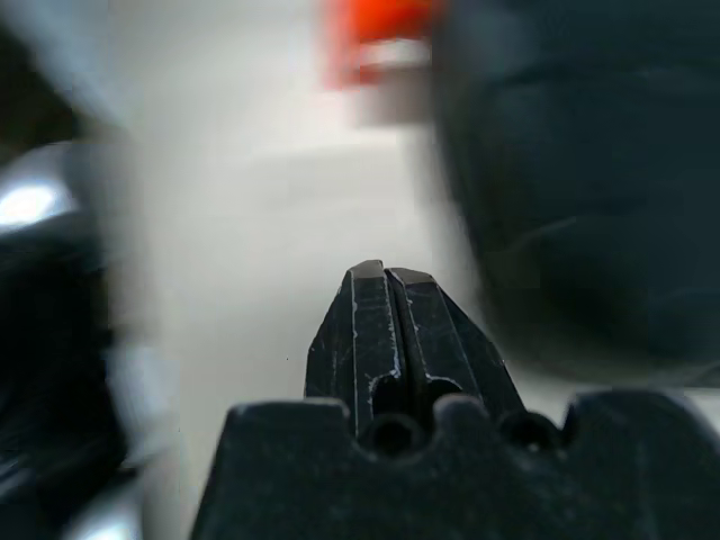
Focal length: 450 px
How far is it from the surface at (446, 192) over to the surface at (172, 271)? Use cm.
9.7 cm

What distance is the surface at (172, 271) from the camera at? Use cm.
14.7 cm

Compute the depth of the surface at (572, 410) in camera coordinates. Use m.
0.062 m

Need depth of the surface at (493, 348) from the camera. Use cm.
7.1 cm

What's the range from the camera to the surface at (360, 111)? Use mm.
166 mm

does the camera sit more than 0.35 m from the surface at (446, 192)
No

